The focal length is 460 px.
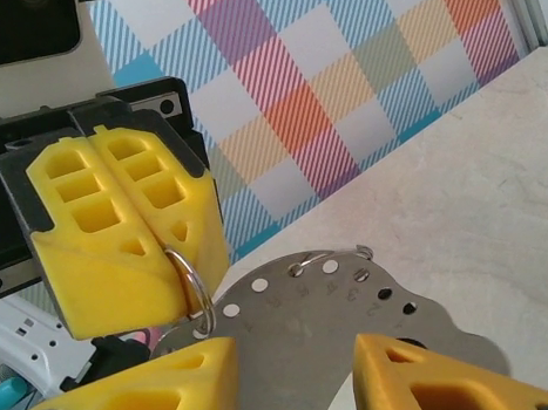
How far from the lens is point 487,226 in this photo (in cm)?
50.4

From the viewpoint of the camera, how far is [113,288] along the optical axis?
0.115 meters

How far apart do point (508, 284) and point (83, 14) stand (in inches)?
16.81

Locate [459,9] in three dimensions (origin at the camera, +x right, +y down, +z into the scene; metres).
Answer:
(0.306, -0.323, 0.738)

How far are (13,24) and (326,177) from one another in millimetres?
683

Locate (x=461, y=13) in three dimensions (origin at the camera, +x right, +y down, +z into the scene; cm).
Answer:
(31.2, -31.8, 74.1)

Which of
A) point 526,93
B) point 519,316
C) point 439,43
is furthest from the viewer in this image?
point 439,43

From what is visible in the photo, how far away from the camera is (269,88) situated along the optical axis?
71.7 centimetres

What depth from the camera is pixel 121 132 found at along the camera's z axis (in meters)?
0.146

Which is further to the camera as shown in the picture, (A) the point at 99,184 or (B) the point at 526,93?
(B) the point at 526,93

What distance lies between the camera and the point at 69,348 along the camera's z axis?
0.445 meters

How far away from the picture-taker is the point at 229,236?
2.620ft

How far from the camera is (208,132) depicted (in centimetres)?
72.2

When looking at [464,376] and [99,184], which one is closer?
[464,376]

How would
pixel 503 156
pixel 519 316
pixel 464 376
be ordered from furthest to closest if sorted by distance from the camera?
pixel 503 156
pixel 519 316
pixel 464 376

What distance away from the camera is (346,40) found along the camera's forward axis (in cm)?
71.6

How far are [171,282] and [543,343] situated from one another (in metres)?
0.371

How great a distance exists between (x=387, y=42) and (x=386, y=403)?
0.747m

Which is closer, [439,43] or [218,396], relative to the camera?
[218,396]

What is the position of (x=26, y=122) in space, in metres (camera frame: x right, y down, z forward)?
(-0.081, -0.027, 0.150)

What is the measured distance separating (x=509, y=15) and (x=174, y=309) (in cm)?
84.6

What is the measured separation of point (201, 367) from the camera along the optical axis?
0.079 meters

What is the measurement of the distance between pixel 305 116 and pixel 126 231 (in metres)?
0.654
